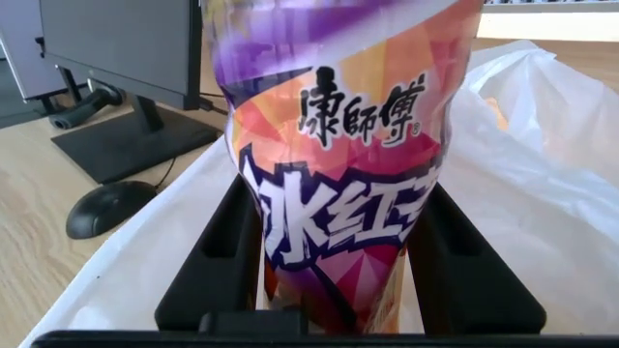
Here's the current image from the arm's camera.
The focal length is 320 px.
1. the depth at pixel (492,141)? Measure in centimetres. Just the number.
13.1
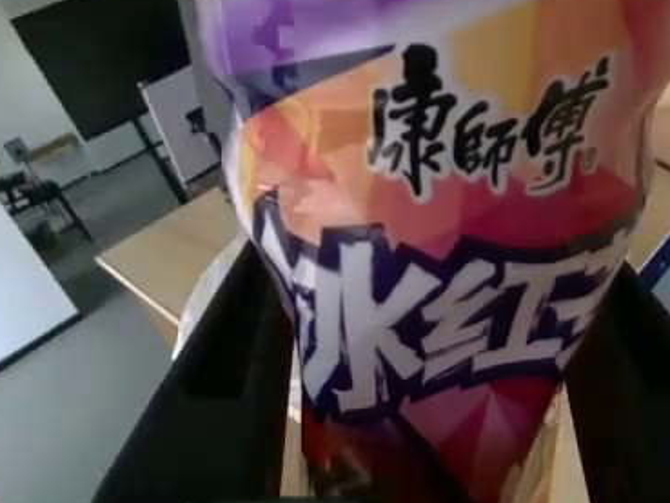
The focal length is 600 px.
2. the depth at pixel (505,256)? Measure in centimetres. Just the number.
6.8
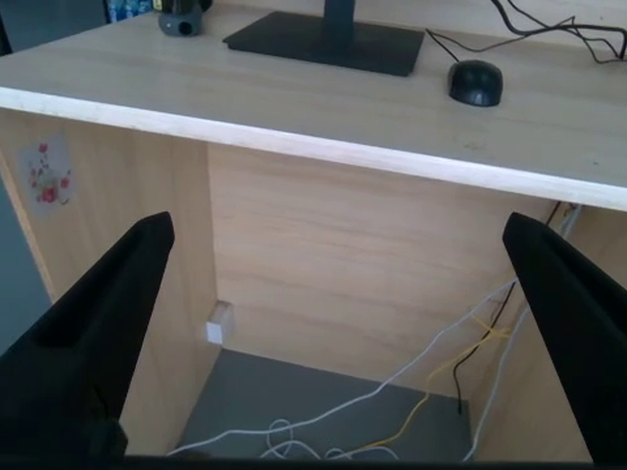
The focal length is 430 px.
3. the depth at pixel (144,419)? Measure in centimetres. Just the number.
80.9
